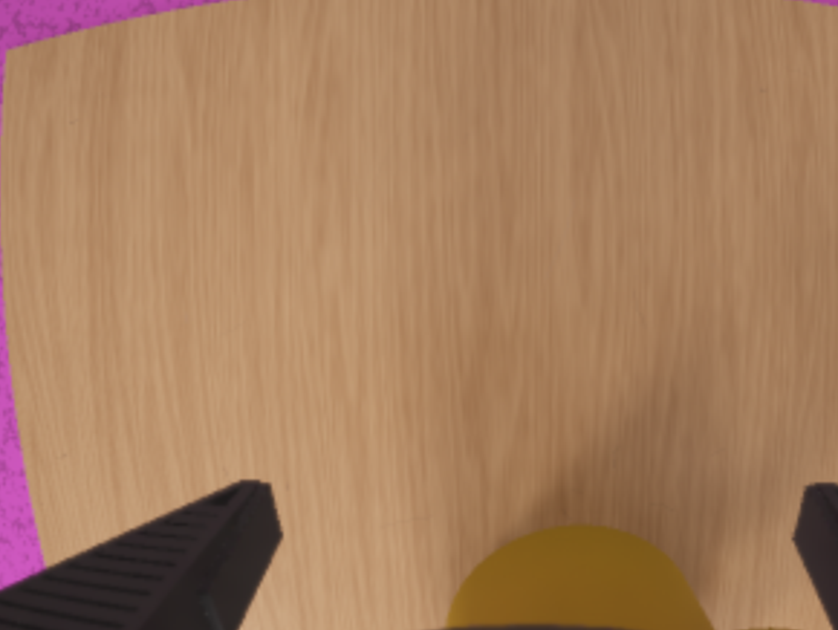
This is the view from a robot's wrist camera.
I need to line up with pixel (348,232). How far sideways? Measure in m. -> Looks like 0.053 metres to the left.
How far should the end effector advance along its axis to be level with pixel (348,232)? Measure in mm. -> Looks like 87 millimetres.
